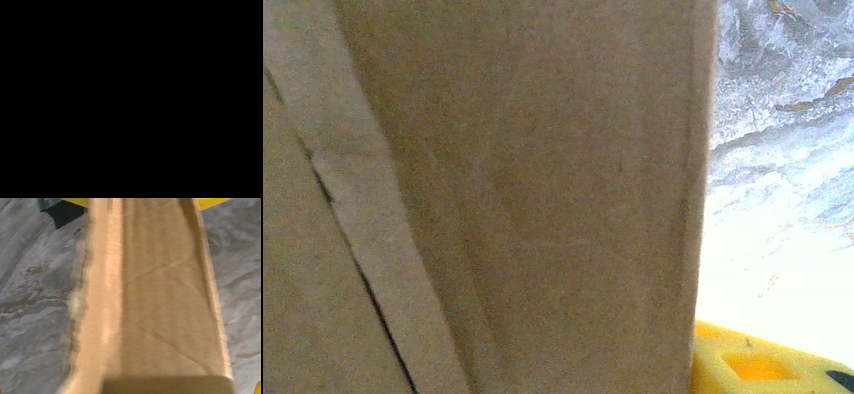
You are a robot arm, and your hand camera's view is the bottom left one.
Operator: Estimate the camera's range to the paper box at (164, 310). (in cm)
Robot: 10.1
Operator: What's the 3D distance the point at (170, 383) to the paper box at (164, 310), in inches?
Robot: 1.1
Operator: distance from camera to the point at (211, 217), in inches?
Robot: 12.1
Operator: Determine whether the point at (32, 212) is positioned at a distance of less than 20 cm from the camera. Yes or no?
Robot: No
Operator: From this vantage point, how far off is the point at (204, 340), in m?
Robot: 0.096
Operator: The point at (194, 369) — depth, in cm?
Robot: 9.2
